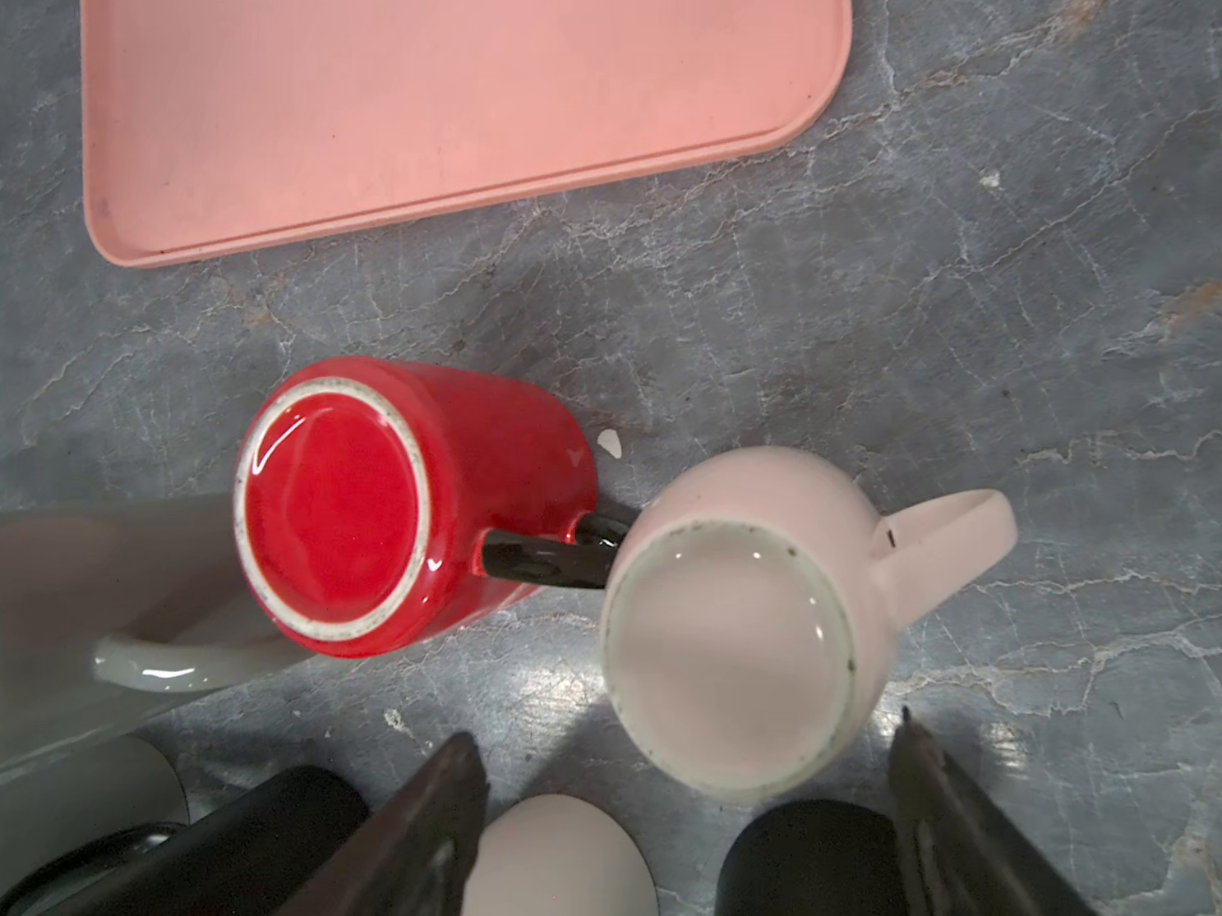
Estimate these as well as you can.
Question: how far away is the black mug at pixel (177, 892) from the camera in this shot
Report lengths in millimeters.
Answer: It's about 197mm away.

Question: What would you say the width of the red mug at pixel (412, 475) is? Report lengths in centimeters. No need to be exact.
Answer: About 8cm, judging by the image.

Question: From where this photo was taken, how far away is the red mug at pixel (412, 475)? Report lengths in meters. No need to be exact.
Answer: Depth: 0.15m.

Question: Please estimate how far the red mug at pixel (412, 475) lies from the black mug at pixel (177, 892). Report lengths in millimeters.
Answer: 182mm or so.

